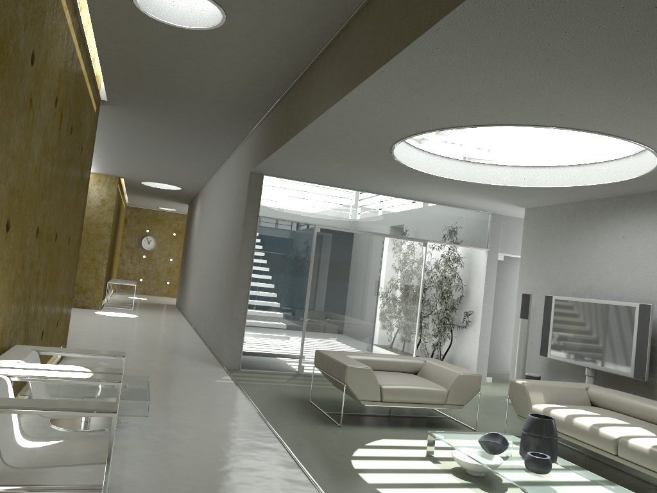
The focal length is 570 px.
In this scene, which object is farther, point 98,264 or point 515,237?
point 98,264

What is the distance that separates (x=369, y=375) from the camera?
537 cm

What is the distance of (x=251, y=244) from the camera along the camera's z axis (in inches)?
308

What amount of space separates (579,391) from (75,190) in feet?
18.4

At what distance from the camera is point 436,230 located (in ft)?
28.6

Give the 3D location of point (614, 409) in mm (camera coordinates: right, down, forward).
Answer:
(2682, 1523, 5327)

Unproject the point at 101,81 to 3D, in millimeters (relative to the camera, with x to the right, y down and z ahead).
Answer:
(-2885, -2087, 7216)

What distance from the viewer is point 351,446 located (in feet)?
15.4

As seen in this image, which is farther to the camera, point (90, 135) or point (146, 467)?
point (90, 135)

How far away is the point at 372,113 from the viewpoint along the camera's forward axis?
4553mm

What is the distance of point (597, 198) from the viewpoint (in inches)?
272

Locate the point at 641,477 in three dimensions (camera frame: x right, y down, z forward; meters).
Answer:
(2.59, 1.91, 4.72)

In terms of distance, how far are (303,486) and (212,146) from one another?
21.9 ft

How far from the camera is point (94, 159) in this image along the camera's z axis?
11.9 meters

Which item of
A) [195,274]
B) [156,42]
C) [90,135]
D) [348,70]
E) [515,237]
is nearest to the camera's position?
[348,70]

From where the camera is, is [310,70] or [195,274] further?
[195,274]

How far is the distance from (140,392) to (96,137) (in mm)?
6429

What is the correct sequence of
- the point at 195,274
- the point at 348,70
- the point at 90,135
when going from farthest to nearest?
1. the point at 195,274
2. the point at 90,135
3. the point at 348,70

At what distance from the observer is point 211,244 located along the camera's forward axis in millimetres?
11111

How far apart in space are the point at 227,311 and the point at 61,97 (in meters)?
4.27

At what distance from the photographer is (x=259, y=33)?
15.5ft

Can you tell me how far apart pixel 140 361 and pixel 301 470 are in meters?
4.21

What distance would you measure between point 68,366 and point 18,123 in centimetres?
143
